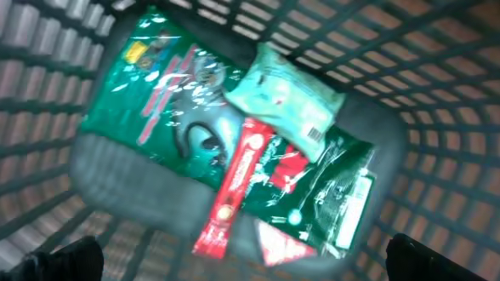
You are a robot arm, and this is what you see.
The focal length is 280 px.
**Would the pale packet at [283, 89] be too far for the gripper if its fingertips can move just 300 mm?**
Nope

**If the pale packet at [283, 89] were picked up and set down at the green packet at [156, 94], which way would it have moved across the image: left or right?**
left

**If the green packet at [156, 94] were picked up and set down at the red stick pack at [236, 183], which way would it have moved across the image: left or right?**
right

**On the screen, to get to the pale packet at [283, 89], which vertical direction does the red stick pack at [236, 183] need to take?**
up

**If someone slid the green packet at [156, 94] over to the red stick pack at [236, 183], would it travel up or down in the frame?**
down

